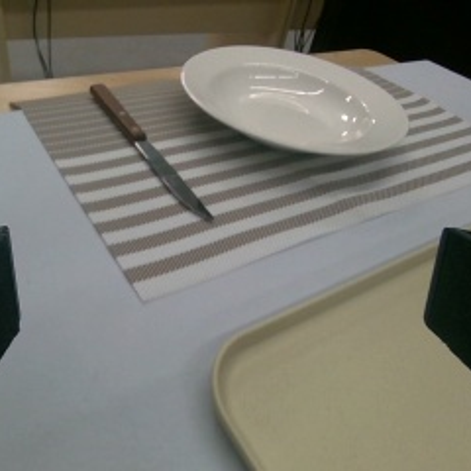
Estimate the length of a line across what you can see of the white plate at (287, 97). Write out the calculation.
Physical size ≈ 20.8 cm
Opposite edges: (181, 76), (407, 126)
Apparent size = √((407 - 181)² + (126 - 76)²) = 231 px
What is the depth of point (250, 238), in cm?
29.2
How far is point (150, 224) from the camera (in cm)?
28.9
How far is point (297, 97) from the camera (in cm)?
45.0
